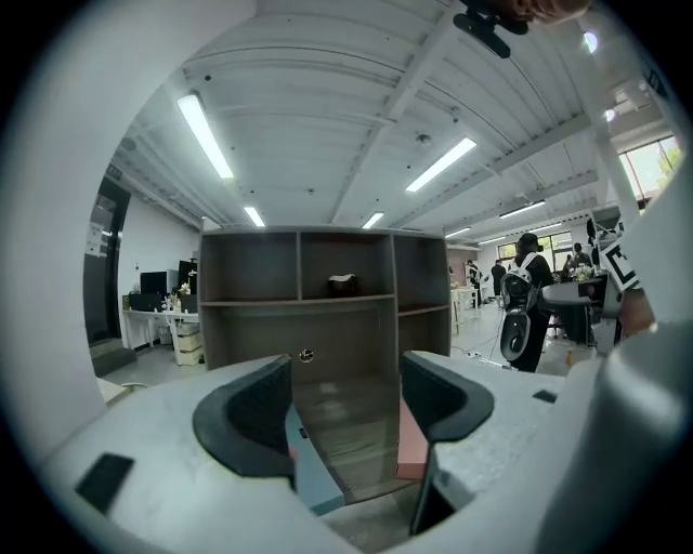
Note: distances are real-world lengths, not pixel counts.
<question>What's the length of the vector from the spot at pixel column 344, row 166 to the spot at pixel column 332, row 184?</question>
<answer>~22 in</answer>
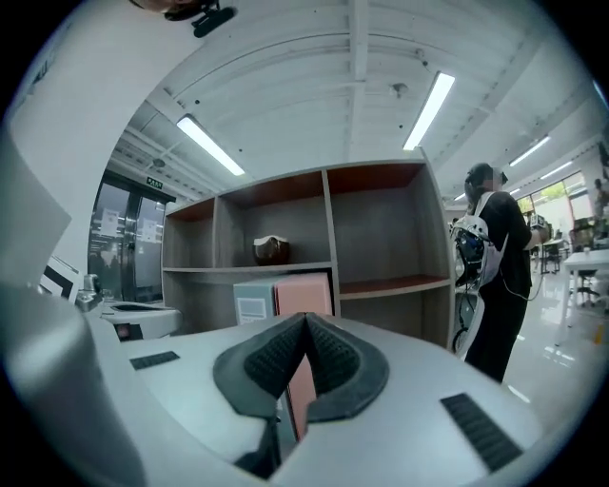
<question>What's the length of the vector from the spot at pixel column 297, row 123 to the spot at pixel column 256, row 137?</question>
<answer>~28 in</answer>
